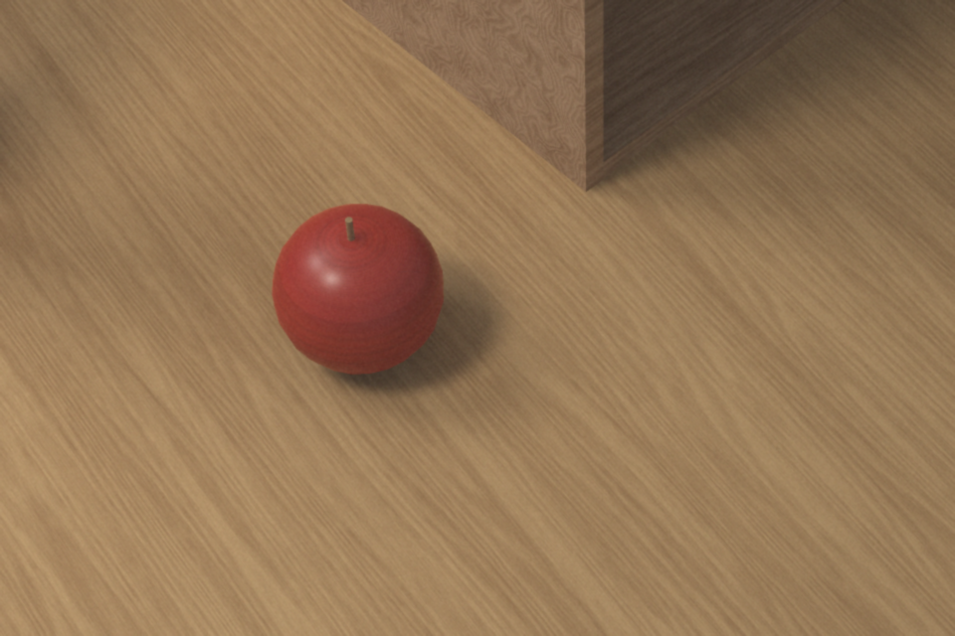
> The point at column 76, row 190 is how far from the camera? Give it in cm. Roughly is fine. Don't use digits.
eighty-nine centimetres
> Give me the depth of the point at column 587, row 114. Give it in cm. Roughly is fine. Don't use digits.
eighty-five centimetres
> I want to know how far the point at column 583, row 140 is from the camera. Give it in cm. Roughly is fine. Don't use digits.
eighty-six centimetres
> Between the point at column 193, row 70 and the point at column 344, row 331, which is nearer the lens?
the point at column 344, row 331
